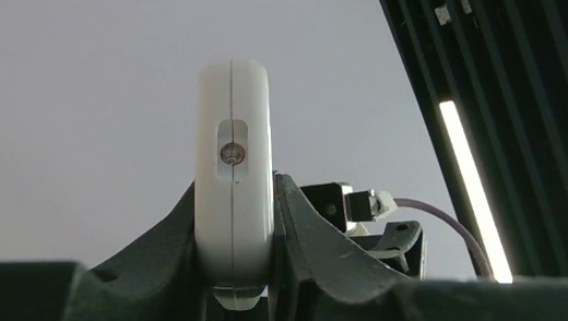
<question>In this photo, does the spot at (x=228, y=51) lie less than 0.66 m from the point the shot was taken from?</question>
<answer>no</answer>
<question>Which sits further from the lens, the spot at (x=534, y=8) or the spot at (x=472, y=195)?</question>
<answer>the spot at (x=472, y=195)</answer>
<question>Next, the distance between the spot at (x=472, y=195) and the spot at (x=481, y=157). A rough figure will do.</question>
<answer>0.25 m</answer>
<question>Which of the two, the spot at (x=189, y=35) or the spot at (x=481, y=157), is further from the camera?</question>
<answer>the spot at (x=481, y=157)</answer>
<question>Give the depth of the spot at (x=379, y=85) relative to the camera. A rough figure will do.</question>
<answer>0.96 m</answer>
